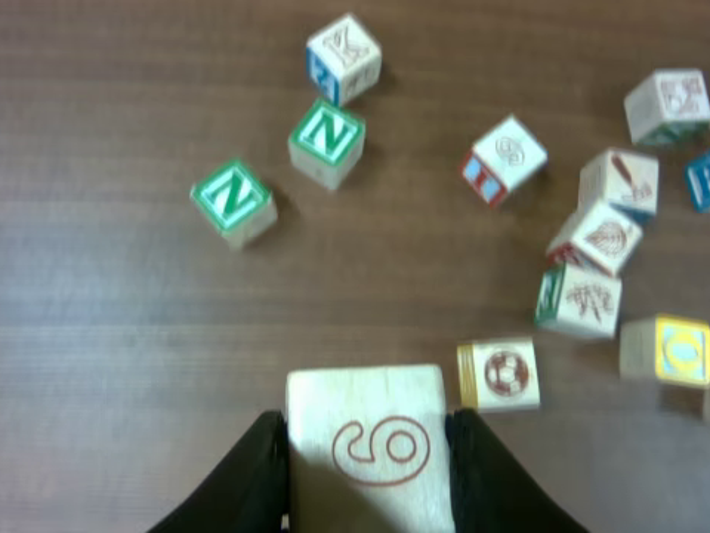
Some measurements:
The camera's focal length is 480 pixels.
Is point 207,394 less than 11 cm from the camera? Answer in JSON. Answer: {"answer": false}
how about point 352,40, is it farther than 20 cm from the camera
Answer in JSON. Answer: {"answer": true}
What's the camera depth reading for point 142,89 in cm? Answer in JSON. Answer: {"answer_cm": 28.0}
